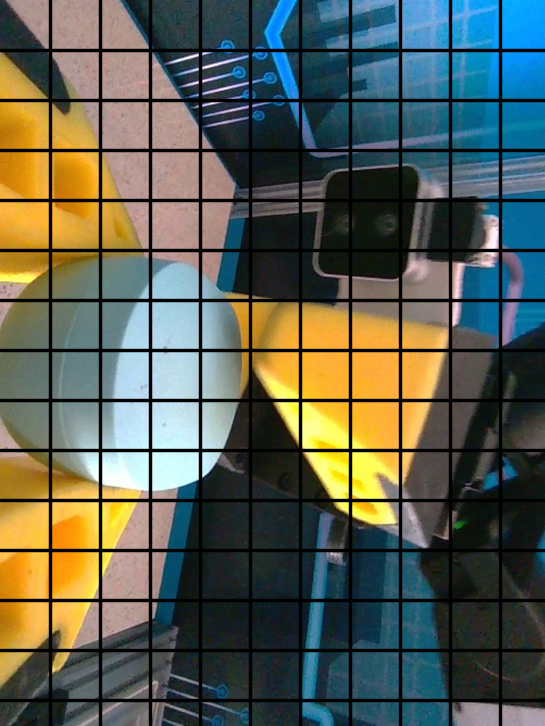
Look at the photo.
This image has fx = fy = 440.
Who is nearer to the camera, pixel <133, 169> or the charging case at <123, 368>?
The charging case at <123, 368>.
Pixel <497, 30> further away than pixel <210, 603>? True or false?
False.
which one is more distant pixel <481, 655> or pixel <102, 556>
Pixel <481, 655>.
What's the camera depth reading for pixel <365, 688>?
Approximately 551 millimeters.
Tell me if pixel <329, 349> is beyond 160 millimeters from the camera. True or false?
False.
